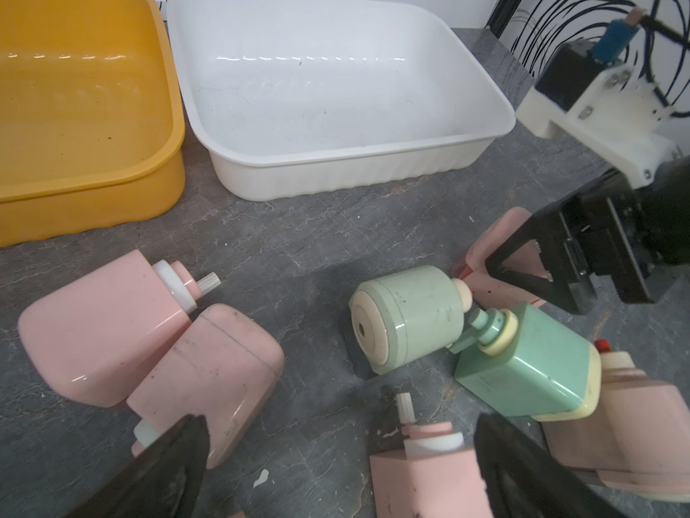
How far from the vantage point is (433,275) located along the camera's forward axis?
0.638 ft

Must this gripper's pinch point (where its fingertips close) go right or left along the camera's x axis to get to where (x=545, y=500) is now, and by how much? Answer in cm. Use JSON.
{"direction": "right", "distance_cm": 4.8}

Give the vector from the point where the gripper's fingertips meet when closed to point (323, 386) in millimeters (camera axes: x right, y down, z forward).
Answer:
(-16, 44, 135)

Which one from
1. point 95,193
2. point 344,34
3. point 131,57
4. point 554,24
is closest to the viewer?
point 95,193

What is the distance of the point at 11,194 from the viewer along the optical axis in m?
0.17

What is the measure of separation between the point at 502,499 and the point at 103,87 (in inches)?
17.47

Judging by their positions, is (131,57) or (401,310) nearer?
(401,310)

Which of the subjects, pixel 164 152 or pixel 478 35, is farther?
pixel 478 35

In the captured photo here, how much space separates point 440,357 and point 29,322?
0.912 ft

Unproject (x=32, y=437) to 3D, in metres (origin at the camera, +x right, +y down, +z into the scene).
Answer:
(-0.196, 0.105, 0.176)

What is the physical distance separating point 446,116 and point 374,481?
0.41 m

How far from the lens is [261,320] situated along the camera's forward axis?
0.794ft

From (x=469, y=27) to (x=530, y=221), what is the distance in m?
0.65

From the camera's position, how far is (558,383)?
192mm

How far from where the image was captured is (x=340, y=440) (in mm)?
216

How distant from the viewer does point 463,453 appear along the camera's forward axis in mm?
158

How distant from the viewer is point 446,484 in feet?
0.49

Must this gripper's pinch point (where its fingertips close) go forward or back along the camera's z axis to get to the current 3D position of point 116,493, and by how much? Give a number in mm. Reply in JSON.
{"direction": "back", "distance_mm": 33}

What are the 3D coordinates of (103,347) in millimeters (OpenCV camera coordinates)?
(-121, 42, 142)

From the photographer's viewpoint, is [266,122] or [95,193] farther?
[266,122]

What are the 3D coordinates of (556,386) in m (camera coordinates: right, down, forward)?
(0.139, 0.078, 0.191)

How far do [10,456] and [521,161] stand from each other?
23.01 inches

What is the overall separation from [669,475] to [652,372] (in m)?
0.19

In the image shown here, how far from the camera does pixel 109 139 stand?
0.28 metres

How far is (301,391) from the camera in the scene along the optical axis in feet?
0.74

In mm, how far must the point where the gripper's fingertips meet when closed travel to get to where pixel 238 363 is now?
77

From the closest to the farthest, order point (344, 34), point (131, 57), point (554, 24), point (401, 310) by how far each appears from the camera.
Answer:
point (401, 310) < point (131, 57) < point (344, 34) < point (554, 24)
